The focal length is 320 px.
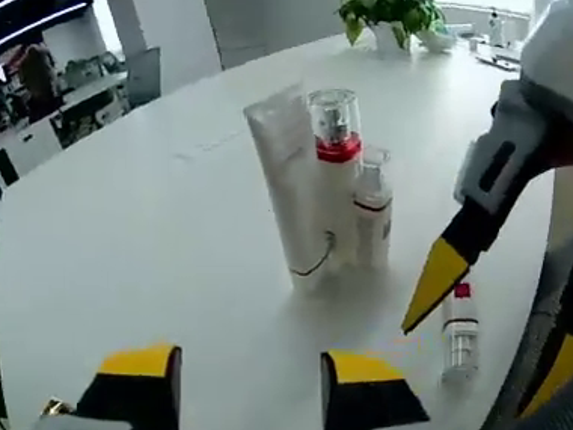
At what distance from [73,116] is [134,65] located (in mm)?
904

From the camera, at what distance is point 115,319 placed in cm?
29.9

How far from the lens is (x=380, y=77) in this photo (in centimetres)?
81.5

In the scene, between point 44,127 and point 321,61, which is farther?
point 44,127

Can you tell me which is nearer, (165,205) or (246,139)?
(165,205)

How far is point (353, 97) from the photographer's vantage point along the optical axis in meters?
0.234

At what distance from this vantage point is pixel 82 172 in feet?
2.128

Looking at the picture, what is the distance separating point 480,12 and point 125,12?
3025mm

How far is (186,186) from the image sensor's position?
495 millimetres

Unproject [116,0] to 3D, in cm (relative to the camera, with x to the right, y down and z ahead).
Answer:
(-157.5, -208.7, 223.4)

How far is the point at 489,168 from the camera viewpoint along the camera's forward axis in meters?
0.125

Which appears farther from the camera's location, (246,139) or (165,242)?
(246,139)

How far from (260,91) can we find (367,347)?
2.596ft

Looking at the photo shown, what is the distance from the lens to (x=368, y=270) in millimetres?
305

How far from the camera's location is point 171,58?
2.569m

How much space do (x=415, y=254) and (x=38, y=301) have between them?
1.577 feet

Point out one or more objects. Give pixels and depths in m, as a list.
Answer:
- potted plant (385, 0): 0.881 m
- smaller pump bottle (371, 210): 0.255 m
- red-collared bottle (338, 178): 0.256 m
- tall white tube (291, 187): 0.220 m

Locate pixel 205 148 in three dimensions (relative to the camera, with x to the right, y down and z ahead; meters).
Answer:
(-0.157, -0.131, 0.603)
